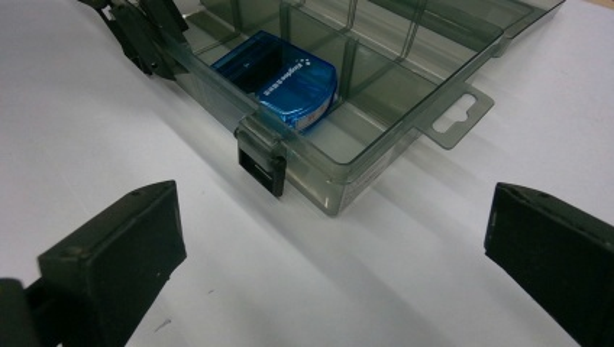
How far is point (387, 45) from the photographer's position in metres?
0.217

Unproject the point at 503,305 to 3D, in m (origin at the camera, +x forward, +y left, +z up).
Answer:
(0.122, -0.077, -0.052)

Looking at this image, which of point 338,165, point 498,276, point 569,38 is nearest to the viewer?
point 338,165

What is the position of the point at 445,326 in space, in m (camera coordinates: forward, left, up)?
(0.117, -0.052, -0.057)

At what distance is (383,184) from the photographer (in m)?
0.153

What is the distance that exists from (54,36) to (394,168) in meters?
0.243

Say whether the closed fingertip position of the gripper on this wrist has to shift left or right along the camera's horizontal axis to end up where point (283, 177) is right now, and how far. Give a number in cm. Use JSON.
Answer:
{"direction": "left", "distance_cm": 1.9}

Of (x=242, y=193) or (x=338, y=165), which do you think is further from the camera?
(x=242, y=193)

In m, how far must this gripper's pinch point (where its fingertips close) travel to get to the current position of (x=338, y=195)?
0.012

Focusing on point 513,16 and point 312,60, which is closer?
point 312,60

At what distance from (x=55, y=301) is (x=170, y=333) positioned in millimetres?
68

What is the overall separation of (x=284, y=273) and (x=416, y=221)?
63mm

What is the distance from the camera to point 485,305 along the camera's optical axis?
122 millimetres

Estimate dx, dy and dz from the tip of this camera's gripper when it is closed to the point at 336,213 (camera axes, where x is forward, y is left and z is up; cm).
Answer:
(2.6, -0.4, -1.1)

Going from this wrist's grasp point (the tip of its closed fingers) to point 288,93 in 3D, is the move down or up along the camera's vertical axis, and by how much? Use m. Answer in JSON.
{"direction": "up", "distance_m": 0.046}

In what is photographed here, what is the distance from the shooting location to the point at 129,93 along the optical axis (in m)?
0.185

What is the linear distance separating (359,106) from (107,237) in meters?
0.145

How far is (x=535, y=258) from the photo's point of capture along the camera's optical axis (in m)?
0.075

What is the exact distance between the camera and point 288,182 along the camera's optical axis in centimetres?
15.1

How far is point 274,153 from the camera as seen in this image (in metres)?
0.124

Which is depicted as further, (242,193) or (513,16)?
(513,16)

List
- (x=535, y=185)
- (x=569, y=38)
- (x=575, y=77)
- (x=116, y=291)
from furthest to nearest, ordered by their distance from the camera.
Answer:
(x=569, y=38) → (x=575, y=77) → (x=535, y=185) → (x=116, y=291)

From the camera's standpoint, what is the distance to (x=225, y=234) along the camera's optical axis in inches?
5.32

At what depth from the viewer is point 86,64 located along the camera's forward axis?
0.653 feet

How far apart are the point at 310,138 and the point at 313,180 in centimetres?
4.7

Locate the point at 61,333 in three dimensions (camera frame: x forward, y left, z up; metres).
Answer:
(0.056, 0.044, -0.029)

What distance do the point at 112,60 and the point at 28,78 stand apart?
0.048 m
